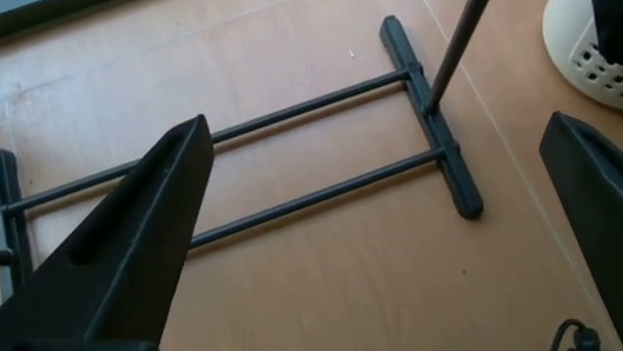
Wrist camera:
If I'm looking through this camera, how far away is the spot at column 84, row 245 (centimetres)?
I'd say 15.0 centimetres.
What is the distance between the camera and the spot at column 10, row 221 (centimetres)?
That's 78.7 centimetres.
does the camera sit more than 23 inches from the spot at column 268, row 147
Yes.
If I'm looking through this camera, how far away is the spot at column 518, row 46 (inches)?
Roughly 32.7 inches from the viewpoint.
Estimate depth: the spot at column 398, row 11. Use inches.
The spot at column 398, row 11 sits about 34.0 inches away.
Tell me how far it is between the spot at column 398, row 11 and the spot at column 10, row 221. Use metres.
Close to 0.784 metres.
